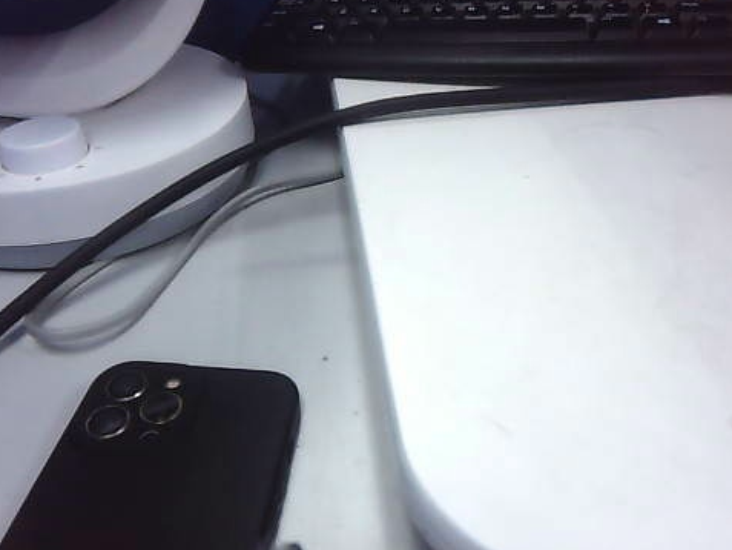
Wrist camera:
Give the depth of point (117,137) relative to the camera. Measure in millimetres. Use a full sentence.
The distance from the camera to point (117,137) is 347 mm.

What depth does the camera see point (281,507) at in millimetres? Use a full sentence.
Point (281,507) is at a depth of 230 mm.

I'd like to know the distance between point (88,301) and the phone at (148,516). Measure in millimetres. Use a full sentence.
The real-world distance between point (88,301) and the phone at (148,516) is approximately 130 mm.

Compare the depth of point (247,183) and the phone at (148,516). Which is farther? Use a full sentence.
Looking at point (247,183) and the phone at (148,516), the one further back is point (247,183).

So how far away from us is point (88,301) in this picture in millimetres? Use a full sentence.
The range from the camera to point (88,301) is 318 mm.

If I'm looking through this camera, how far away is point (255,9) in millimetres? Use a full sentence.
The camera sees point (255,9) at a depth of 558 mm.

